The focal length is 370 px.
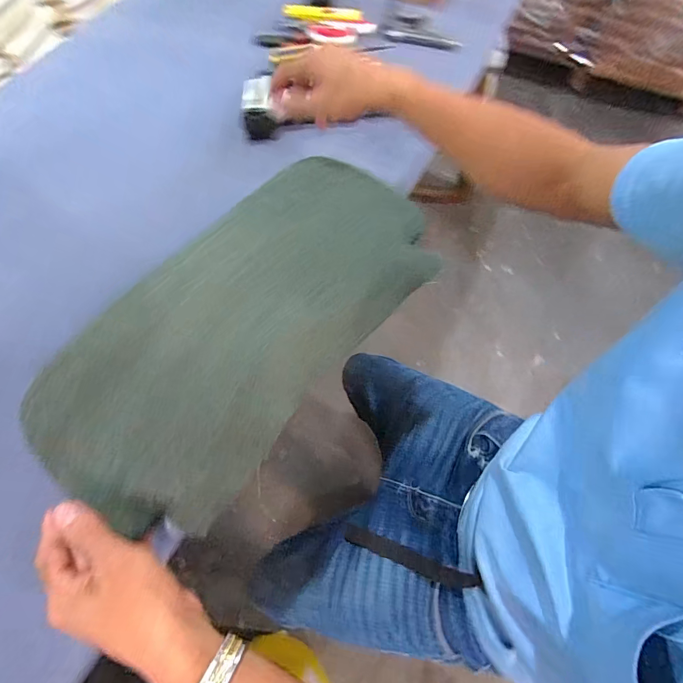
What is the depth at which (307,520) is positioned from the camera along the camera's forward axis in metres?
1.047

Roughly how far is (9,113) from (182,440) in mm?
672

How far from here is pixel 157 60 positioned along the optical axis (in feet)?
2.150

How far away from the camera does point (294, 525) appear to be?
1042 millimetres

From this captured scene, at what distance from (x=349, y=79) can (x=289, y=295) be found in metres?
0.239

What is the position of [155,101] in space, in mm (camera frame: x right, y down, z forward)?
(-320, -415, 632)

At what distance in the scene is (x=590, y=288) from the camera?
1221 mm

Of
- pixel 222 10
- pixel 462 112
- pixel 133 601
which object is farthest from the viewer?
pixel 222 10

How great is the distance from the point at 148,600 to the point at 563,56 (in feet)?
6.931

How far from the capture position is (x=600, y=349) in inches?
45.03

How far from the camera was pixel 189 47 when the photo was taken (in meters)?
0.681

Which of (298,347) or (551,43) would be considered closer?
(298,347)

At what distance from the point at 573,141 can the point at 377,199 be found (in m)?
0.208

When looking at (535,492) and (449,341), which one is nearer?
(535,492)

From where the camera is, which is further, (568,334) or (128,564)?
(568,334)

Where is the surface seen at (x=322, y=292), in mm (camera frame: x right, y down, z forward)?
(-20, -51, 385)

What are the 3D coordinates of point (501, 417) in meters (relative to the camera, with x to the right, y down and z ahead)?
(0.250, 0.119, 0.572)

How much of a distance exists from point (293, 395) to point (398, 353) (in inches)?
35.20

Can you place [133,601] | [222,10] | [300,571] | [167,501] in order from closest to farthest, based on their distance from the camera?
[133,601], [167,501], [300,571], [222,10]

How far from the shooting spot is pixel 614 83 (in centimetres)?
154.5

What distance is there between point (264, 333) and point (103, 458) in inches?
6.76

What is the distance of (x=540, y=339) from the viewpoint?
1210 mm

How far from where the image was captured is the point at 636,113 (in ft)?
5.399
